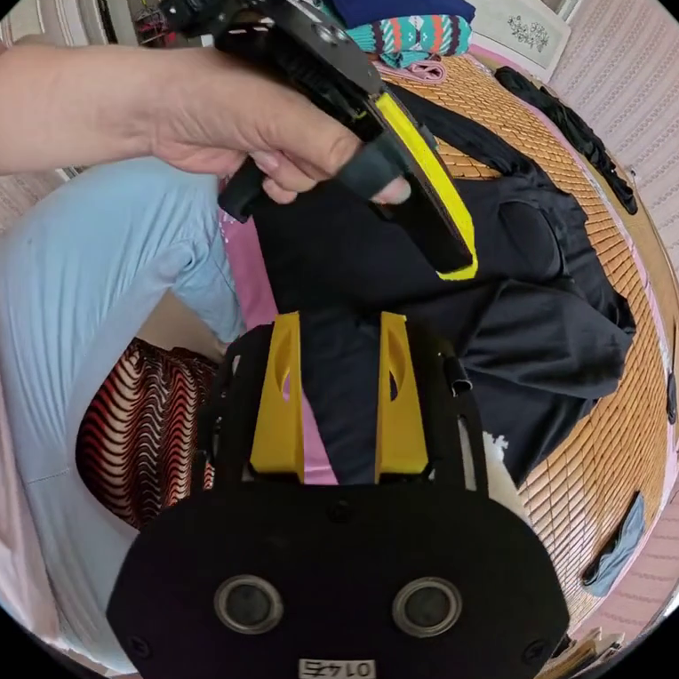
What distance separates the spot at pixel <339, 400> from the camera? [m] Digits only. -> 0.239
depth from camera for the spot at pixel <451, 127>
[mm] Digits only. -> 336
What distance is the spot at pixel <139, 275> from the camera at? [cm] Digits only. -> 22.3
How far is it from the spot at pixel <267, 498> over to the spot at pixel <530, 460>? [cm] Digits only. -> 34.4
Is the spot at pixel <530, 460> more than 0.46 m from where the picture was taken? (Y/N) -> N
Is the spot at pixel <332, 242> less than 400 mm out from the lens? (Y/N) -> Y
